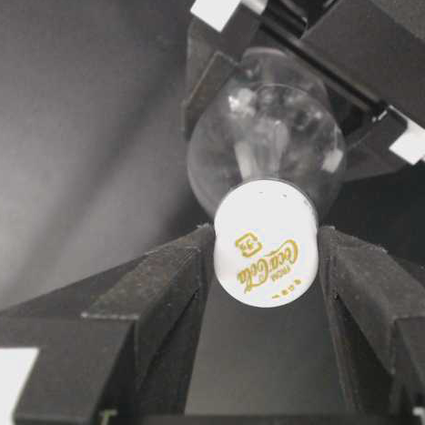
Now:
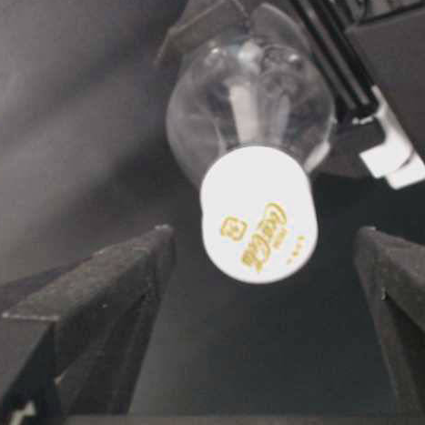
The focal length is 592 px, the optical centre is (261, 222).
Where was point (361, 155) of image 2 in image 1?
[391, 147]
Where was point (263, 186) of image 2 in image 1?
[252, 215]
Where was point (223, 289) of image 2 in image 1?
[317, 315]
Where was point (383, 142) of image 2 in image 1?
[406, 129]
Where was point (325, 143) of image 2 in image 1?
[336, 154]
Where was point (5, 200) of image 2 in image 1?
hidden
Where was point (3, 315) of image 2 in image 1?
on the gripper
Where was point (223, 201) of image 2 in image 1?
[221, 240]
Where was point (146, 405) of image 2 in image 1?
out of view
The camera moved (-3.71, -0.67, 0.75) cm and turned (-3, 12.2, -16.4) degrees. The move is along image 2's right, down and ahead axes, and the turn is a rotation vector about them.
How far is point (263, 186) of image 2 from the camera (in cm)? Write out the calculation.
Same point in image 1: (252, 215)
Lens distortion: small
Corrected for the turn = (252, 215) rotated by (3, -12.2, 16.4) degrees = (132, 163)
Disparity in x = 132 - 263 = -131 px
Pixels from centre = 132 - 261 = -129 px
Depth = (focal length * move right - pixels from centre * move ahead) / disparity = (592 * (-3.71) - (-129) * 0.75) / (-131) = (-2196.32 - (-96.75)) / (-131) = -2099.57 / (-131) = 16.0 cm
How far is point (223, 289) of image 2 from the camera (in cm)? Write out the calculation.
Same point in image 1: (317, 315)
Lens distortion: small
Corrected for the turn = (317, 315) rotated by (3, -12.2, 16.4) degrees = (168, 278)
Disparity in x = 168 - 223 = -55 px
Pixels from centre = 168 - 261 = -93 px
Depth = (focal length * move right - pixels from centre * move ahead) / disparity = (592 * (-3.71) - (-93) * 0.75) / (-55) = (-2196.32 - (-69.75)) / (-55) = -2126.57 / (-55) = 38.7 cm
